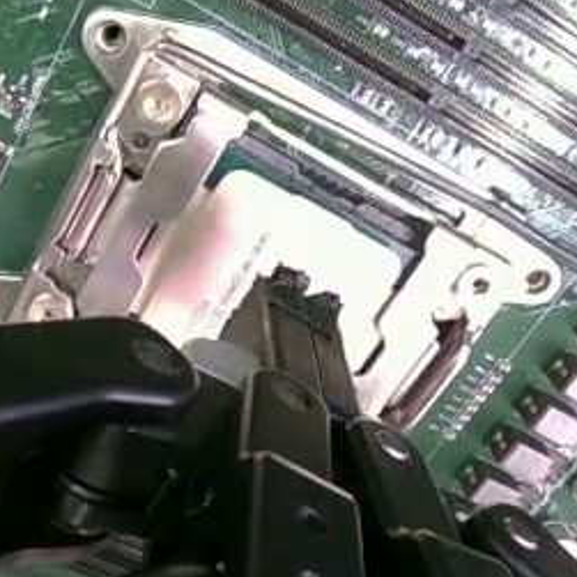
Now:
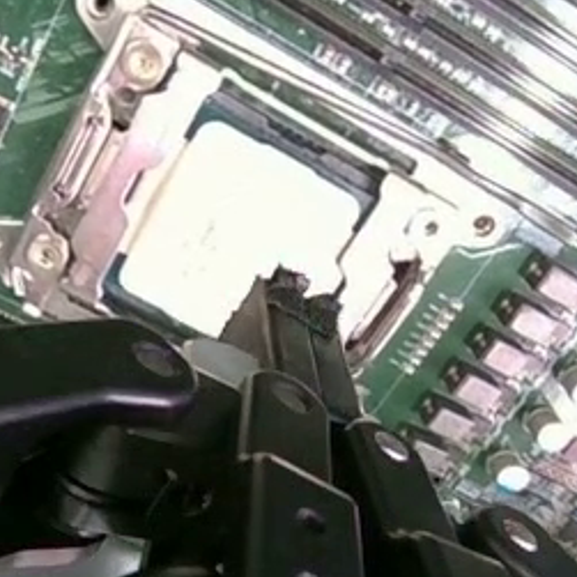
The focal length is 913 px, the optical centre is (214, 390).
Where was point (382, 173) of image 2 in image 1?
[427, 226]
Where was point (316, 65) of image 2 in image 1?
[354, 105]
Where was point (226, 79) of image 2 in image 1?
[252, 121]
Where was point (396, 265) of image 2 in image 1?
[440, 324]
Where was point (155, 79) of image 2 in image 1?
[171, 122]
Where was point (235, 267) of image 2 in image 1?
hidden
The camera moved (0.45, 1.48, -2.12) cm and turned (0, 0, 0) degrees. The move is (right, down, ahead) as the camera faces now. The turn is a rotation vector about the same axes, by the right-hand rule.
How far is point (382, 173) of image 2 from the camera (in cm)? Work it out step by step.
Match in image 1: (427, 226)
Lens distortion: small
Without the rotation = (427, 226) rotated by (0, 0, 0) degrees = (427, 226)
Parallax in y = 226 - 173 = 53 px
Pixels from centre = 226 - 390 = -164 px
Depth = (focal length · move down - pixels from centre · move ahead) / parallax = (913 · 1.48 - (-164) · (-2.12)) / 53 = (1351.24 - 347.68) / 53 = 1003.56 / 53 = 18.9 cm
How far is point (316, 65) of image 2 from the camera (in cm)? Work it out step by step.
Match in image 1: (354, 105)
Lens distortion: small
Without the rotation = (354, 105) rotated by (0, 0, 0) degrees = (354, 105)
Parallax in y = 105 - 65 = 40 px
Pixels from centre = 105 - 390 = -285 px
Depth = (focal length · move down - pixels from centre · move ahead) / parallax = (913 · 1.48 - (-285) · (-2.12)) / 40 = (1351.24 - 604.2) / 40 = 747.04 / 40 = 18.7 cm
